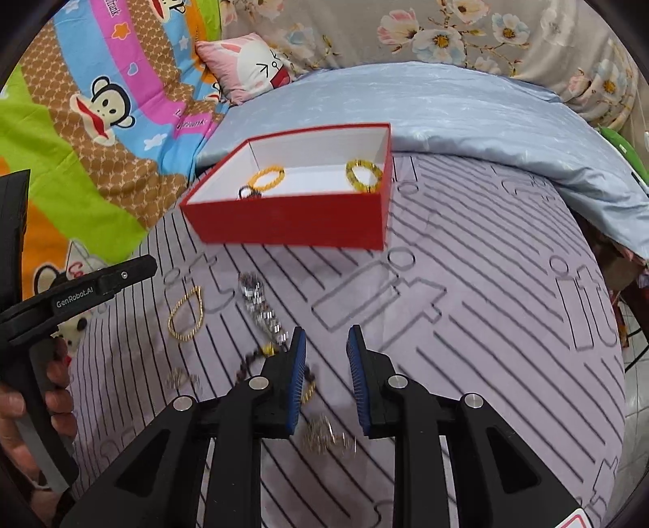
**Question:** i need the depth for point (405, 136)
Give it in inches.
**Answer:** Around 13.0 in

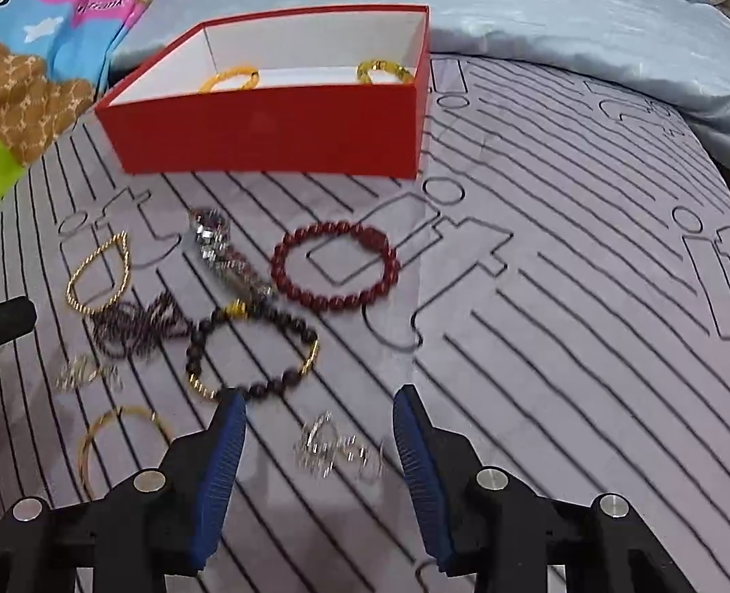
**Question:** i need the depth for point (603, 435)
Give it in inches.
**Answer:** Around 6.2 in

